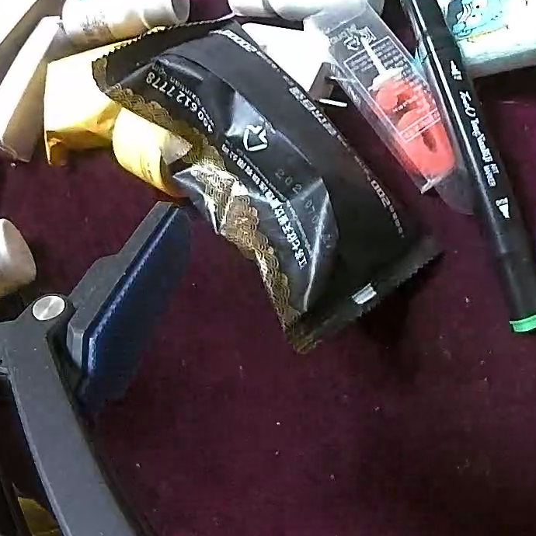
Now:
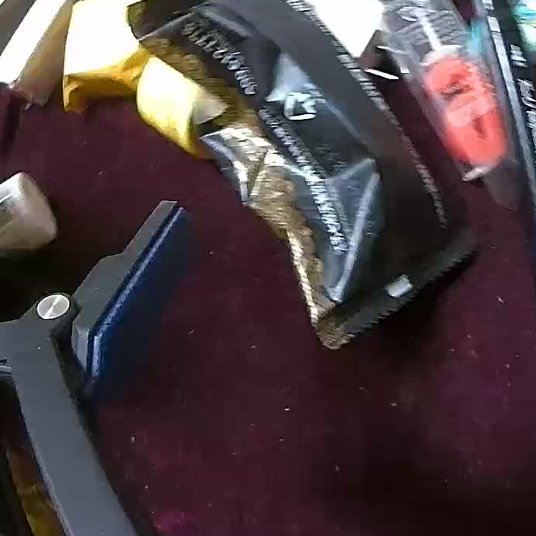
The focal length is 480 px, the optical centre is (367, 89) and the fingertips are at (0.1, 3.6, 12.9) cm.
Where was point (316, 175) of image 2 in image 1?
[277, 199]
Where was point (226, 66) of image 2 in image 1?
[187, 108]
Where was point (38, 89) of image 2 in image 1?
[21, 148]
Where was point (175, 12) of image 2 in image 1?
[137, 63]
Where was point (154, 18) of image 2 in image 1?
[119, 70]
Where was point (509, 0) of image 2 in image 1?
[446, 20]
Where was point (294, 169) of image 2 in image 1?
[258, 196]
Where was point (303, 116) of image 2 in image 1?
[259, 147]
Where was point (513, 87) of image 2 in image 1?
[454, 100]
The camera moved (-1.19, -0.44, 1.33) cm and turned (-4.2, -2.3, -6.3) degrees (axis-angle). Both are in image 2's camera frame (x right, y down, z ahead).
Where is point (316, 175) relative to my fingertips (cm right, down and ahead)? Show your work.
Same point in image 1: (277, 199)
Lens distortion: too large to triangulate
Depth by eye ≈ 14.2 cm
Right of the camera = (x - centre x) × depth / focal length = (316 - 367) × 14.2 / 480 = -1.5 cm
Down from the camera = (y - centre y) × depth / focal length = (175 - 89) × 14.2 / 480 = 2.5 cm
Offset = (right, down, depth) - fingertips = (-1.5, 2.5, 14.2) - (0.1, 3.6, 12.9) = (-1.6, -1.1, 1.3) cm
Between the fingers? no
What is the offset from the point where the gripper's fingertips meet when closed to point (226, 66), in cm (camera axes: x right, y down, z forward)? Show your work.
Same point in image 1: (187, 108)
Lens distortion: too large to triangulate
Depth by eye ≈ 14.9 cm
Right of the camera = (x - centre x) × depth / focal length = (226 - 367) × 14.9 / 480 = -4.4 cm
Down from the camera = (y - centre y) × depth / focal length = (66 - 89) × 14.9 / 480 = -0.7 cm
Offset = (right, down, depth) - fingertips = (-4.4, -0.7, 14.9) - (0.1, 3.6, 12.9) = (-4.5, -4.3, 2.0) cm
Between the fingers? no
